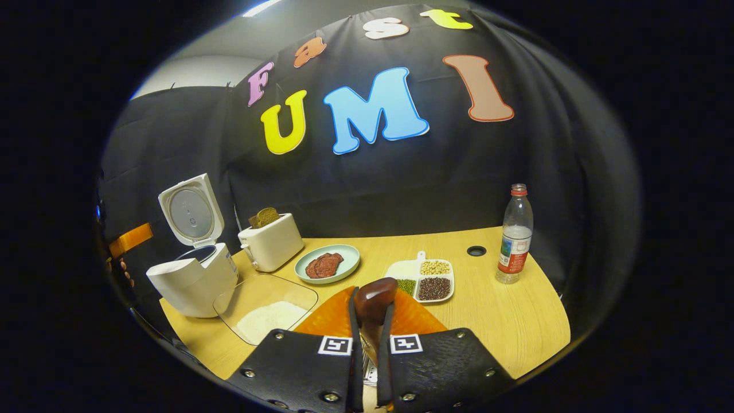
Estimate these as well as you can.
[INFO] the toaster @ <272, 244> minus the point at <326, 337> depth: 48 centimetres
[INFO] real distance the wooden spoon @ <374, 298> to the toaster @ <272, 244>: 55 centimetres
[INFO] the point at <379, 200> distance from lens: 61 centimetres
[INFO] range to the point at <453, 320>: 24 centimetres
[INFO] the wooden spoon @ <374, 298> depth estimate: 10 centimetres
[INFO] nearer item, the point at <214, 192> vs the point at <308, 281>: The point at <308, 281>
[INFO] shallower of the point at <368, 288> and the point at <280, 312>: The point at <368, 288>
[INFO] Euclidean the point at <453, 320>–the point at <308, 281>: 36 centimetres
